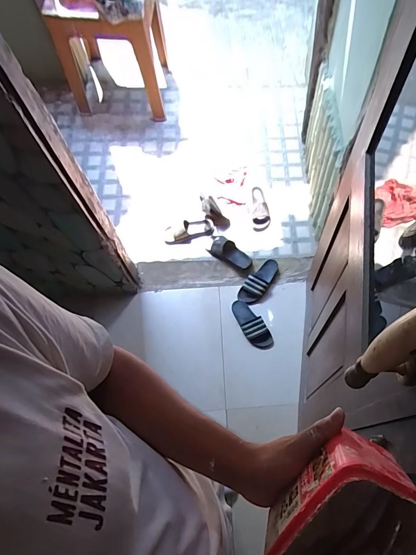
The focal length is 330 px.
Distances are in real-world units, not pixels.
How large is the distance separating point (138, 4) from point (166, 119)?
19.46 inches

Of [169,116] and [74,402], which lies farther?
[169,116]

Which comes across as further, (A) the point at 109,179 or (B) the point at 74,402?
(A) the point at 109,179

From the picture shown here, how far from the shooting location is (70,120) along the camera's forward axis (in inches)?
87.62

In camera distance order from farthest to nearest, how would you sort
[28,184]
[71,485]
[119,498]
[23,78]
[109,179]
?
1. [109,179]
2. [28,184]
3. [23,78]
4. [119,498]
5. [71,485]

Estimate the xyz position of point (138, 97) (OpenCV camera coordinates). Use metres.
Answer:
(-0.342, -0.916, 2.178)

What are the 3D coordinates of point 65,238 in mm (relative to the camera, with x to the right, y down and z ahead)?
(-470, -92, 1270)

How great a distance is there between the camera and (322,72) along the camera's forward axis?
1.658 m

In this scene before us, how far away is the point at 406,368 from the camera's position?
38.5 centimetres

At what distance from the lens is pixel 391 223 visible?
1691 millimetres

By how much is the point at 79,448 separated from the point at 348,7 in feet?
5.468

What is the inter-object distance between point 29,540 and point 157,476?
0.547 feet

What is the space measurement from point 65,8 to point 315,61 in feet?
3.709

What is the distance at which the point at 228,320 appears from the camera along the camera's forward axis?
60.74 inches

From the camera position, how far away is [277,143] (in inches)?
80.41

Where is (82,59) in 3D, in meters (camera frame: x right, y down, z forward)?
(-0.615, -1.063, 2.163)

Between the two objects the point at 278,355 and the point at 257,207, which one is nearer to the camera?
the point at 278,355

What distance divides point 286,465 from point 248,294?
4.286 ft

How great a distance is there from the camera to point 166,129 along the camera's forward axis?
83.53 inches

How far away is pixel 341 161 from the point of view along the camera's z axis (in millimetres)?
1337

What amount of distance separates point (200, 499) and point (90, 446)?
194 mm

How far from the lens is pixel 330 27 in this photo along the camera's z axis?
5.075 ft

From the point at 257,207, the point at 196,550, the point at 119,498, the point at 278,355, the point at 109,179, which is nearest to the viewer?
the point at 119,498
